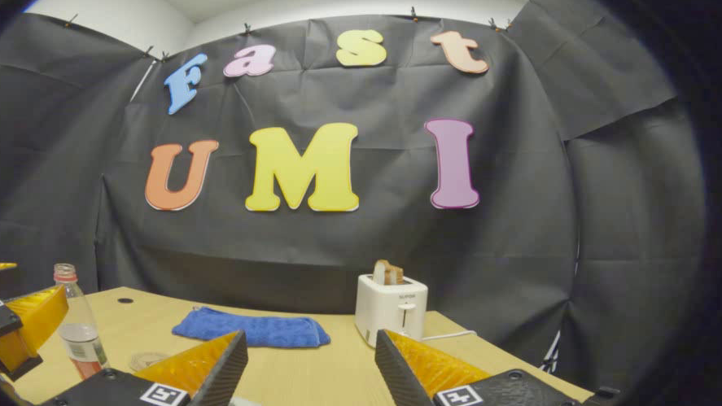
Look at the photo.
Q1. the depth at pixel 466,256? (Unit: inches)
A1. 30.3

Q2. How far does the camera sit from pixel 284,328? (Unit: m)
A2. 0.555

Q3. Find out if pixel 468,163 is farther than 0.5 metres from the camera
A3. yes

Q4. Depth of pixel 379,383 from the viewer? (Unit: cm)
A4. 35.8

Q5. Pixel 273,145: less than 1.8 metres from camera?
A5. yes

